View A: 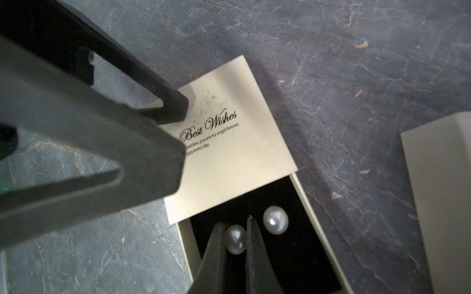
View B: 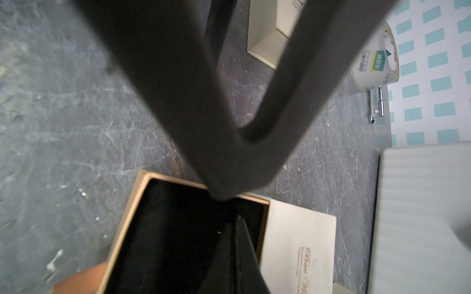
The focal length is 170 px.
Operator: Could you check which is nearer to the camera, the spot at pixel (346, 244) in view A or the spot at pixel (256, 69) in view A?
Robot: the spot at pixel (346, 244) in view A
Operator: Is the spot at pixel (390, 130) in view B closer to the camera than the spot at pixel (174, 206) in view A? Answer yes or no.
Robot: no
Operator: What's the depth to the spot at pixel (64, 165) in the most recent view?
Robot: 7.9cm
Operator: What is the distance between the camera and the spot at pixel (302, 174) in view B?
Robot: 18.9cm
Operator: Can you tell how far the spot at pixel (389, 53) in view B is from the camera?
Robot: 32.1cm
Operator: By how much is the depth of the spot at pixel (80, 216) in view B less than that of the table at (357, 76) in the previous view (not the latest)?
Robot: 4.6cm
